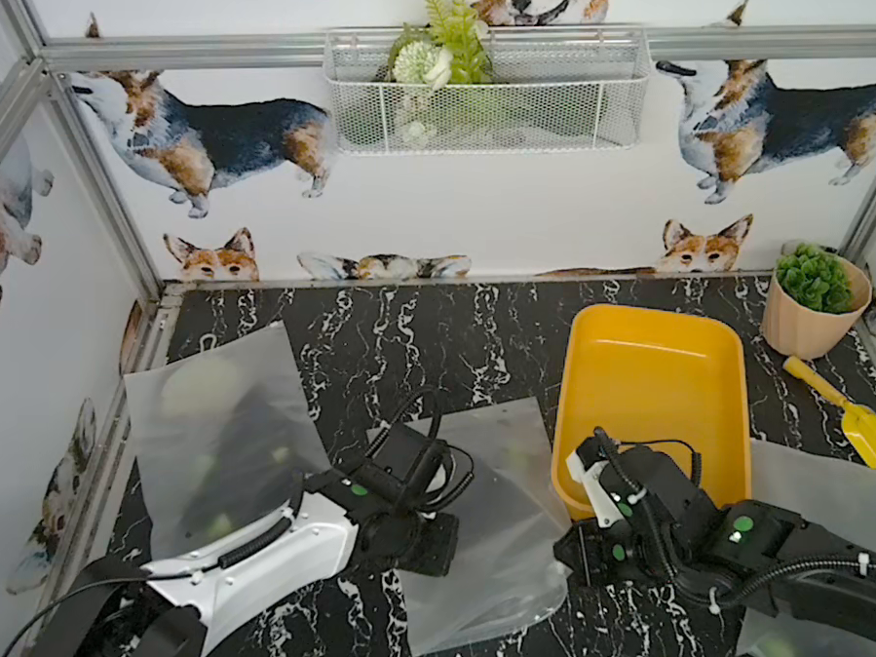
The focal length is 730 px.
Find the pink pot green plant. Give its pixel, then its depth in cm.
(818, 296), 105.7 cm
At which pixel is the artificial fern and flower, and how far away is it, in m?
(446, 49), 0.834 m
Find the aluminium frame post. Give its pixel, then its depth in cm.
(32, 87), 92.3 cm
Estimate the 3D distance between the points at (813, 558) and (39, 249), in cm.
95.2
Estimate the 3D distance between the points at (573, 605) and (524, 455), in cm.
20.2
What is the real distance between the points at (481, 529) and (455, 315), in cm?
40.2
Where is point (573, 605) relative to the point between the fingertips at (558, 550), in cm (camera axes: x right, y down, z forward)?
2.6, 8.7, 6.7
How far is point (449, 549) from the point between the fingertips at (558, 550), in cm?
12.9
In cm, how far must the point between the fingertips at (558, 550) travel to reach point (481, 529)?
13.1
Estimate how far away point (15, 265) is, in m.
0.885
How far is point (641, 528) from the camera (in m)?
0.647
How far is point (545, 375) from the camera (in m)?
1.115
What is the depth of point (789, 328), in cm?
106.9
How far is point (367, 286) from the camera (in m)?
1.263
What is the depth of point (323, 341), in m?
1.163
